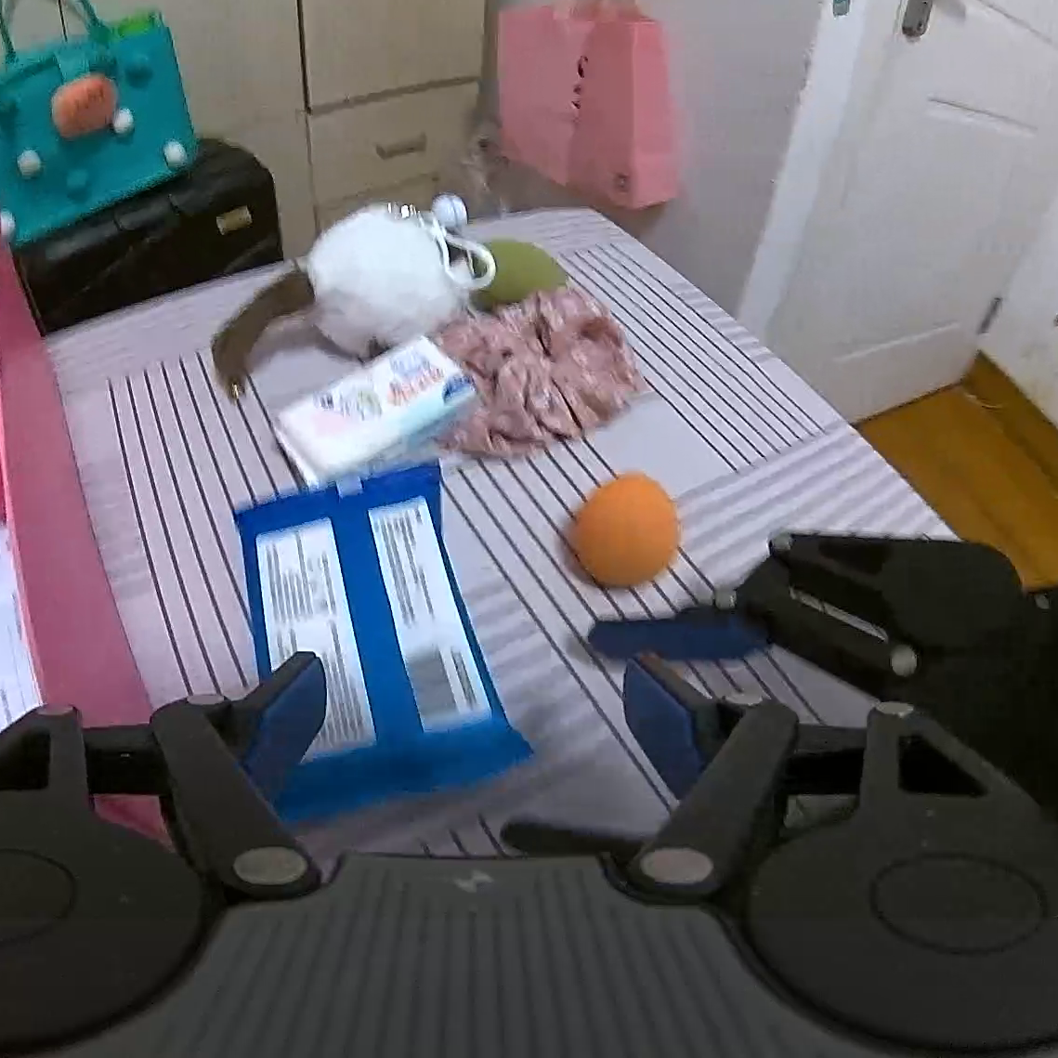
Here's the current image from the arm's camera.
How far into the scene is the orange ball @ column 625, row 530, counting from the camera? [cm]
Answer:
24.8cm
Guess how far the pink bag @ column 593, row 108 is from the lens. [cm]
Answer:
81.8cm
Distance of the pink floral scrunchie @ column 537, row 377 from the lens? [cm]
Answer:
30.0cm
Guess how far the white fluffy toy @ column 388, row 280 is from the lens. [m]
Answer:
0.305m
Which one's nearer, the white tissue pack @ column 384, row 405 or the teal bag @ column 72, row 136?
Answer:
the white tissue pack
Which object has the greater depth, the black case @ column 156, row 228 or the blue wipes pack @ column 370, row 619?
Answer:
the black case
